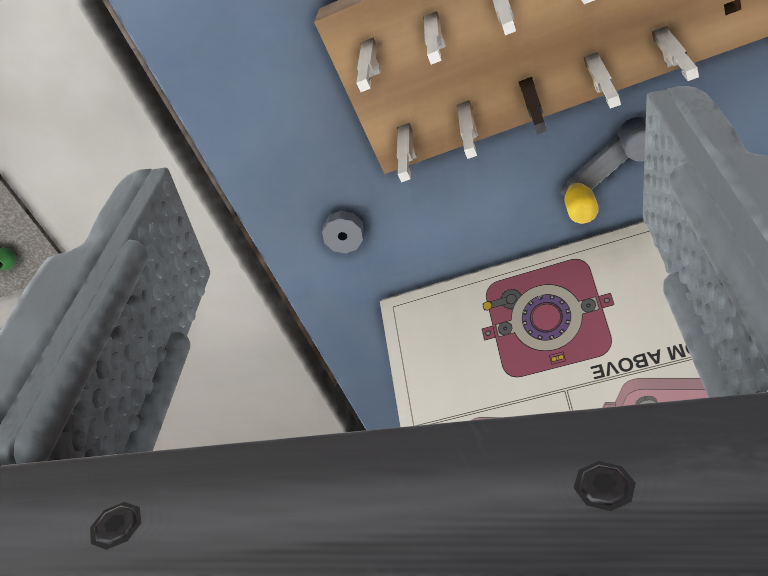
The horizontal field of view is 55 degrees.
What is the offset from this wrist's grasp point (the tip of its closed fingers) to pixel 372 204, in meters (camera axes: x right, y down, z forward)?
(-0.012, -0.035, 0.327)

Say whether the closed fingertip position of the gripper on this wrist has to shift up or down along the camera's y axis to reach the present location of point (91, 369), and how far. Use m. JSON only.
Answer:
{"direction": "down", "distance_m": 0.032}

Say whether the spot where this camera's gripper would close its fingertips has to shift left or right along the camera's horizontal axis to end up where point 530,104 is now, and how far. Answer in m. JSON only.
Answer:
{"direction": "right", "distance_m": 0.070}

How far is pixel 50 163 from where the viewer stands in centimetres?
47.2

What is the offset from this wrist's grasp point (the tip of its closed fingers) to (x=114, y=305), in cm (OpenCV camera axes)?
(-4.8, 2.3, -3.5)

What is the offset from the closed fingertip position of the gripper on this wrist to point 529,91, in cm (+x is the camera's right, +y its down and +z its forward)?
(7.2, -8.4, 23.5)

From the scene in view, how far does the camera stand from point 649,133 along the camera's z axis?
138mm

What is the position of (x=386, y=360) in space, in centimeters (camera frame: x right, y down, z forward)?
(0.2, 5.6, 55.9)

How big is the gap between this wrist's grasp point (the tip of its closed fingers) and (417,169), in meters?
0.32

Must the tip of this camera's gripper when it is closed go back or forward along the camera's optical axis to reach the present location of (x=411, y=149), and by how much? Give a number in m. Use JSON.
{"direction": "forward", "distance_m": 0.247}

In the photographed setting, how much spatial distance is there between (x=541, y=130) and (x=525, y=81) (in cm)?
5.4

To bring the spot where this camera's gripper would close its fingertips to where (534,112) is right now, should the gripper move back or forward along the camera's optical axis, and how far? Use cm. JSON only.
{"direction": "forward", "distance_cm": 21.5}

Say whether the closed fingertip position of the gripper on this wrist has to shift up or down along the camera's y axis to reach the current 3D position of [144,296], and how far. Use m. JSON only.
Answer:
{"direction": "down", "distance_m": 0.022}

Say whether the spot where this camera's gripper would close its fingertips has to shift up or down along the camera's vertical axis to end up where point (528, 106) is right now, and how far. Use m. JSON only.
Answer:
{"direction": "up", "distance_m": 0.073}

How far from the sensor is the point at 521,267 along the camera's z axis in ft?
1.61

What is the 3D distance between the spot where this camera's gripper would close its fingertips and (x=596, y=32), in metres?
0.28

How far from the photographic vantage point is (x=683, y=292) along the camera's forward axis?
125 mm

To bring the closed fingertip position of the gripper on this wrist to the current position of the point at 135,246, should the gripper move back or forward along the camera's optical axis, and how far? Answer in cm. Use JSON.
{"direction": "back", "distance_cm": 2.4}
